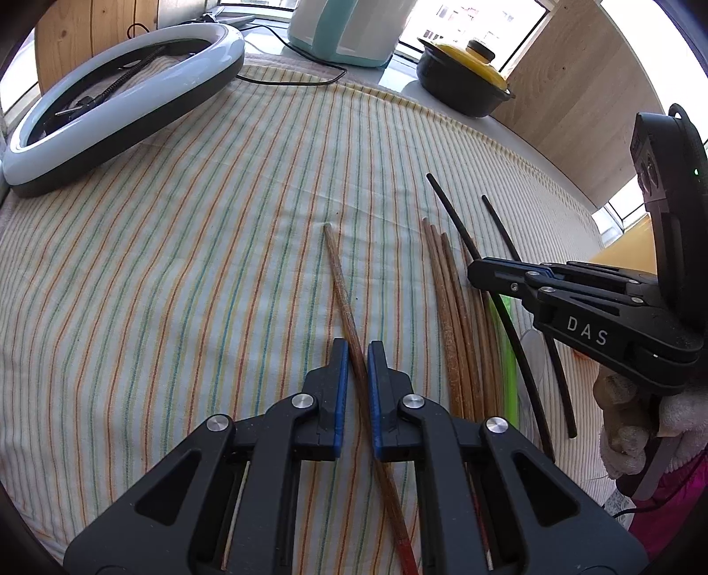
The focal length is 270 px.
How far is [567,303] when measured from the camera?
8.9cm

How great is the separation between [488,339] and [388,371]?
0.100 meters

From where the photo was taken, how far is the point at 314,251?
145 mm

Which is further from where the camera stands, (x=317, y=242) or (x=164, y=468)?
(x=317, y=242)

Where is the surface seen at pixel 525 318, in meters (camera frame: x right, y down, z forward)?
(0.138, 0.032, 0.189)

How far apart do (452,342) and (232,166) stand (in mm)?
170

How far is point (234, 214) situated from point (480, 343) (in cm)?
16.8

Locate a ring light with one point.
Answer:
[119,102]

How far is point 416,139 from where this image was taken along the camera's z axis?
0.241m

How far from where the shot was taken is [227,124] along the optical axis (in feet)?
0.532

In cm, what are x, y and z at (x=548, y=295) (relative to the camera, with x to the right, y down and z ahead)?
(8.6, 0.7, 10.0)

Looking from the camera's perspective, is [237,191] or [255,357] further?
[237,191]

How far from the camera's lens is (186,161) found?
5.39 inches

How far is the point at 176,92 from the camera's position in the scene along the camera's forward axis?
0.107 m

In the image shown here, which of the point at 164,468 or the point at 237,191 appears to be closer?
the point at 164,468

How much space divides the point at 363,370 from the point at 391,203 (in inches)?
4.52

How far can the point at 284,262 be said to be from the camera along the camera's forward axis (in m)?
0.136

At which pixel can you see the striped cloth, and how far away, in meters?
(186, 247), 0.118 meters

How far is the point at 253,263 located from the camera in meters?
0.129
